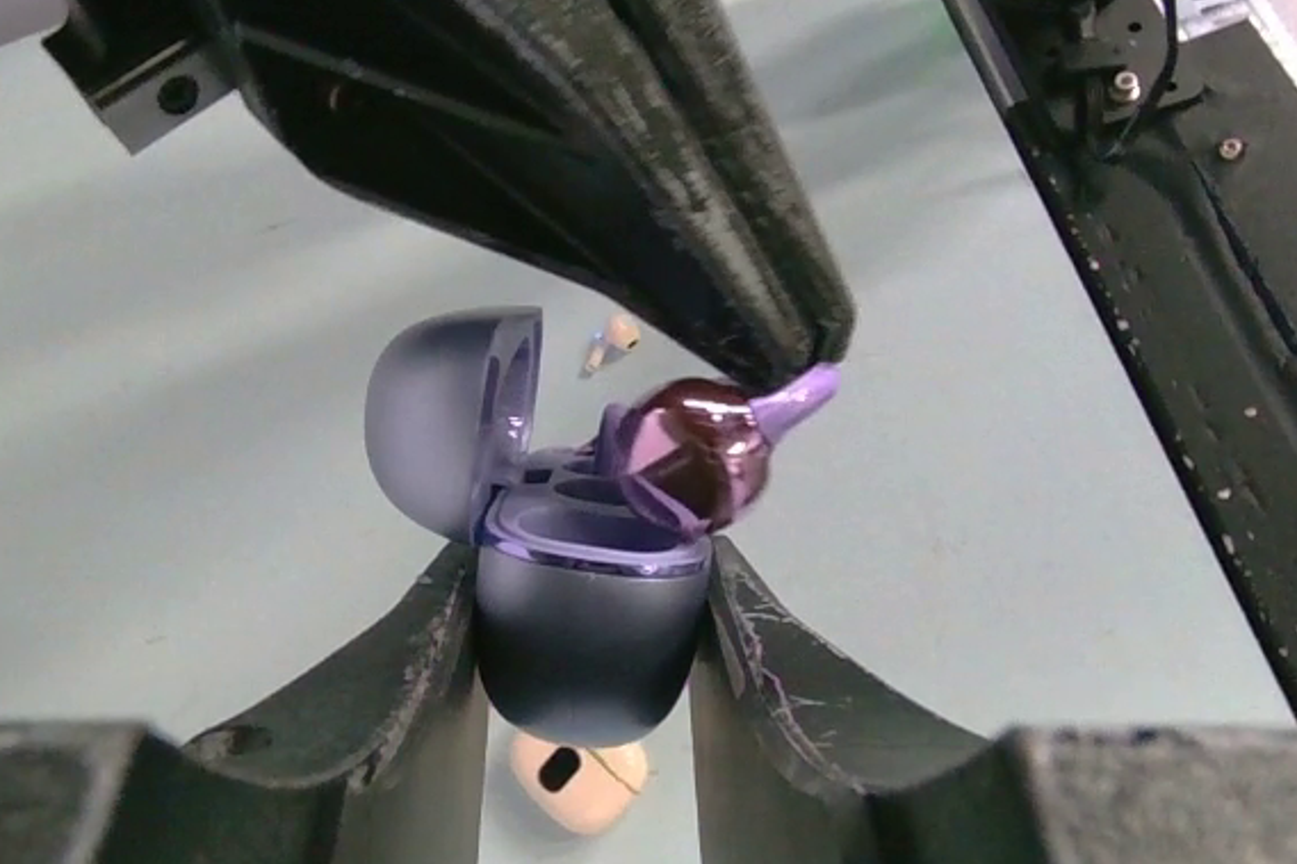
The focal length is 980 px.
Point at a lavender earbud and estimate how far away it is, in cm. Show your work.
Position in the image: (687, 445)
Endpoints: (714, 380), (729, 525)
Span in the image = sqrt((729 - 714)^2 + (525 - 380)^2) = 146 px
Actual span: about 1.7 cm
Depth = focal length * actual span / span in the image = 980 * 1.7 / 146 = 11.4 cm
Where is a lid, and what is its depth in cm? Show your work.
Position in the image: (452, 379)
Endpoints: (436, 532), (460, 312)
Span in the image = sqrt((460 - 436)^2 + (532 - 312)^2) = 221 px
Actual span: about 2.6 cm
Depth = focal length * actual span / span in the image = 980 * 2.6 / 221 = 11.5 cm
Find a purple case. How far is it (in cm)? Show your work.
Position in the image: (593, 582)
Endpoints: (442, 318), (654, 724)
Span in the image = sqrt((654 - 442)^2 + (724 - 318)^2) = 458 px
Actual span: about 5.5 cm
Depth = focal length * actual span / span in the image = 980 * 5.5 / 458 = 11.8 cm
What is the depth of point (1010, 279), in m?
0.448
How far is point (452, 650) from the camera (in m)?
0.101
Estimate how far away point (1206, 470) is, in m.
0.393
